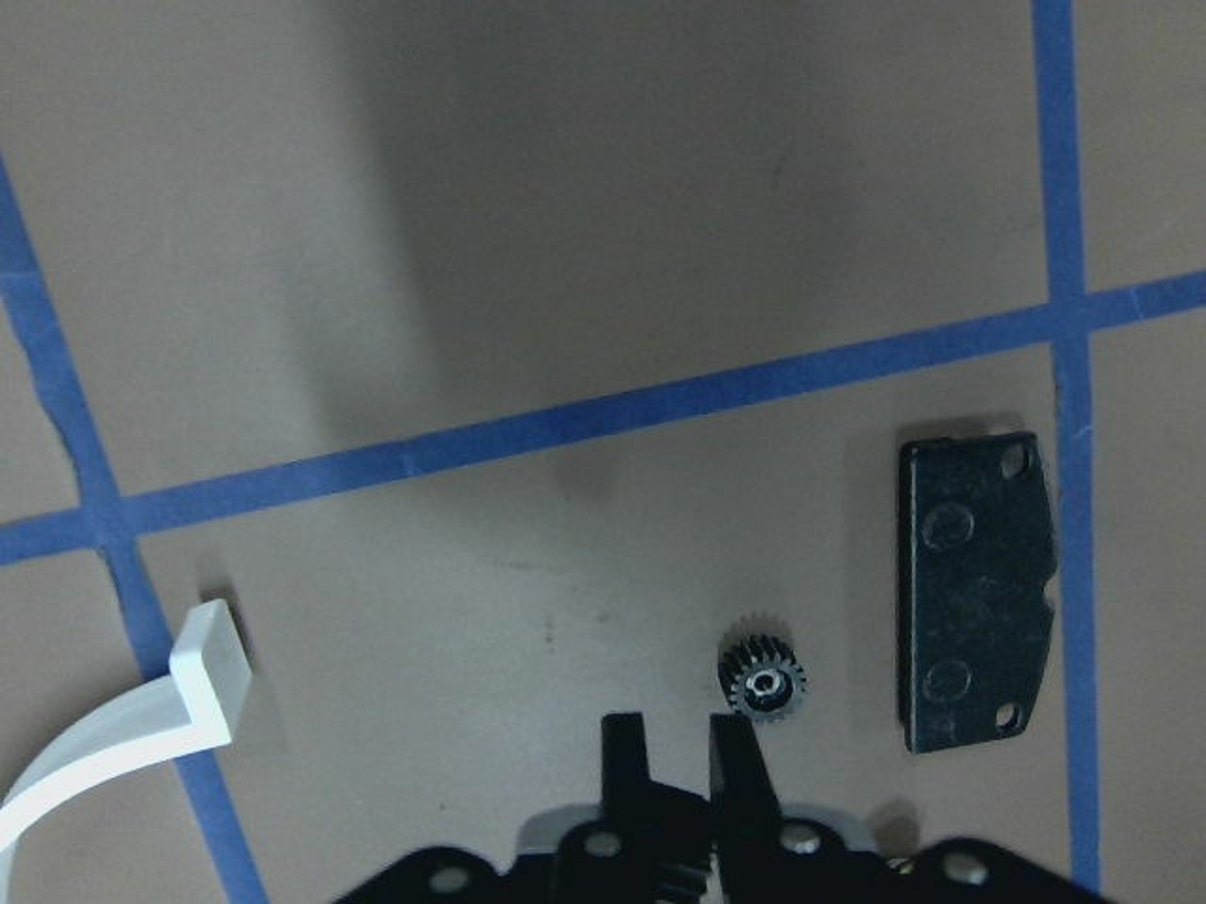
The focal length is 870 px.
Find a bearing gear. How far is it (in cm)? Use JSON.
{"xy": [760, 669], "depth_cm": 23.0}
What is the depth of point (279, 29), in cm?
18.4
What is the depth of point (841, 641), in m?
0.242
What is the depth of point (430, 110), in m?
0.192
